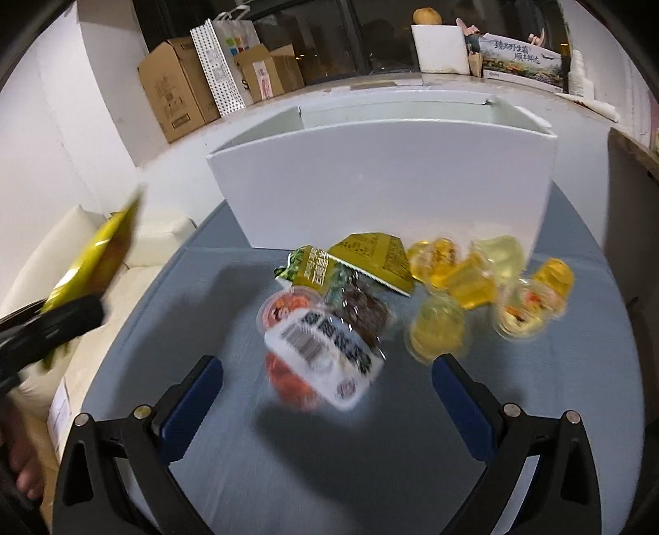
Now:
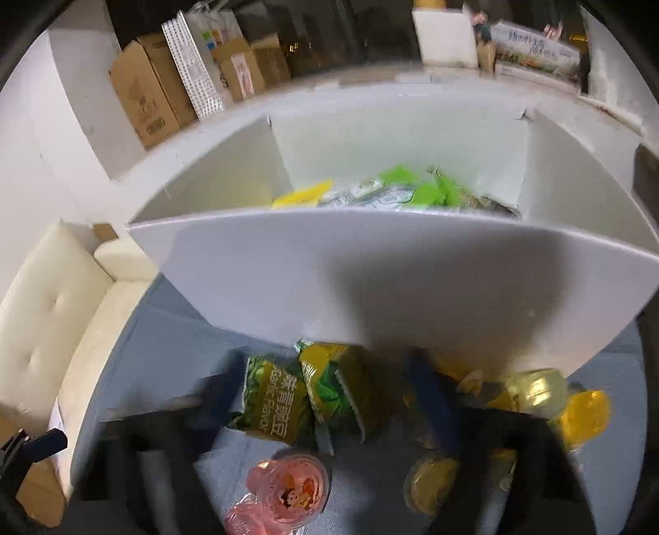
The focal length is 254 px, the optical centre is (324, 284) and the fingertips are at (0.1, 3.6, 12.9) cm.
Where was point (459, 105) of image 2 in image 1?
[440, 97]
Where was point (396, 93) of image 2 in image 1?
[395, 91]
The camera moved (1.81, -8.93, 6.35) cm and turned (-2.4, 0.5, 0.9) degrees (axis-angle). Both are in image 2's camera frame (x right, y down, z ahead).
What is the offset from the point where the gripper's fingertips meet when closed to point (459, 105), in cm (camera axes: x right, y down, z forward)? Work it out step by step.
Match in image 1: (440, 97)
Lens distortion: too large to triangulate
Depth by eye ≈ 16.1 cm
Right of the camera ≈ 12.2 cm
Down from the camera ≈ -16.2 cm
From the fingertips = (right, down, depth) - fingertips = (12.2, -16.2, 16.1) - (0.1, 3.6, 12.9) = (12.1, -19.8, 3.2) cm
Would closing now pinch that exact spot? no
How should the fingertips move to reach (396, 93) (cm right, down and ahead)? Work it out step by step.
Match in image 1: (395, 91)
Lens distortion: too large to triangulate
Depth by eye ≈ 17.8 cm
Right of the camera ≈ 6.6 cm
Down from the camera ≈ -17.7 cm
From the fingertips = (right, down, depth) - fingertips = (6.6, -17.7, 17.8) - (0.1, 3.6, 12.9) = (6.5, -21.3, 4.9) cm
Would closing now pinch that exact spot? no
